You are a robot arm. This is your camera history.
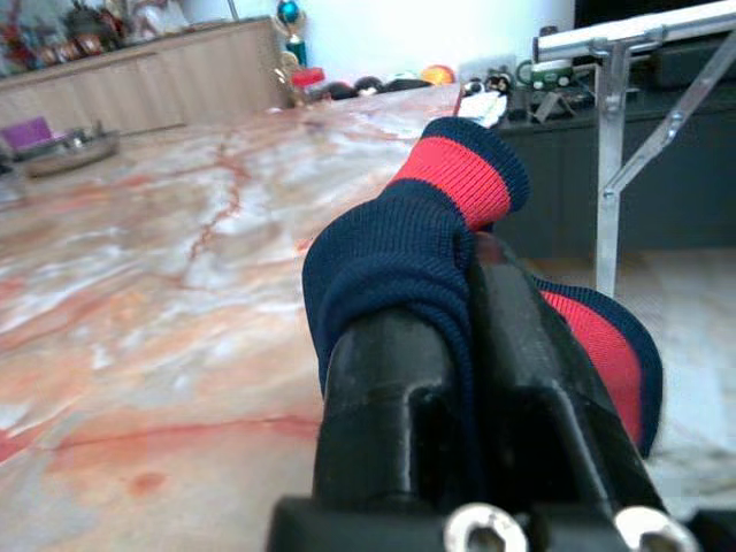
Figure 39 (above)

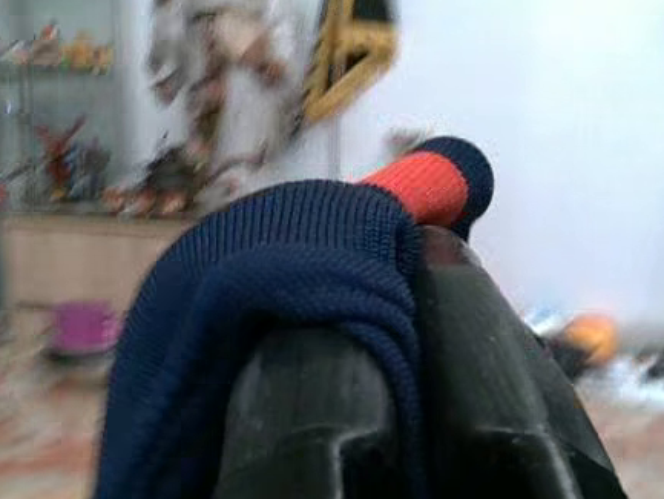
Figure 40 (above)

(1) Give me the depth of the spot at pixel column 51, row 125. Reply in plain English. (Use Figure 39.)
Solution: It's about 116.2 cm away.
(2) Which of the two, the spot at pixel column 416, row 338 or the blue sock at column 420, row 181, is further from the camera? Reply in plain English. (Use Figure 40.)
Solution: The blue sock at column 420, row 181 is more distant.
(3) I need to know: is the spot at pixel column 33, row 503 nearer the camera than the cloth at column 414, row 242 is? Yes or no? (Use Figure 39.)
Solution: No
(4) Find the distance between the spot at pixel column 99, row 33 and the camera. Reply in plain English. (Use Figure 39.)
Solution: Maybe 113.0 cm.
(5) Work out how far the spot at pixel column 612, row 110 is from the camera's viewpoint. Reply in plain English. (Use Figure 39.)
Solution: It's about 43.4 cm away.
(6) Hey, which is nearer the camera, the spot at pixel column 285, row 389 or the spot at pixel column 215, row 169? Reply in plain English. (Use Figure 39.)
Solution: Should be the spot at pixel column 285, row 389.
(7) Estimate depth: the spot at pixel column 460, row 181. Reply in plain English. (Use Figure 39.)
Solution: Approximately 9.2 cm.
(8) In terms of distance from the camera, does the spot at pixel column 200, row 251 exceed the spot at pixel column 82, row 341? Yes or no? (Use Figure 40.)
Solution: No
